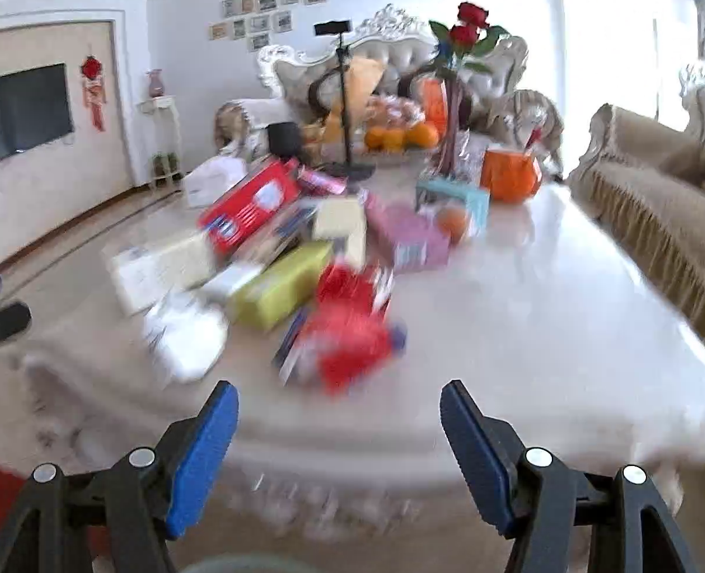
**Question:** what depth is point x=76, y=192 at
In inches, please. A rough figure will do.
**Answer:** 99 in.

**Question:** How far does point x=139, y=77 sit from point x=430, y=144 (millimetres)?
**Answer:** 3646 mm.

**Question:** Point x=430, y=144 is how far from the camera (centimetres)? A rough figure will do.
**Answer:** 75 cm.

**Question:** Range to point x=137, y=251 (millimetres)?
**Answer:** 296 mm.

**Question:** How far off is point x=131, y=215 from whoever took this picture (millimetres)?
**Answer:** 2652 mm.

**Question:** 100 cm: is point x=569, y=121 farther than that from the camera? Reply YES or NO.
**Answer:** YES.

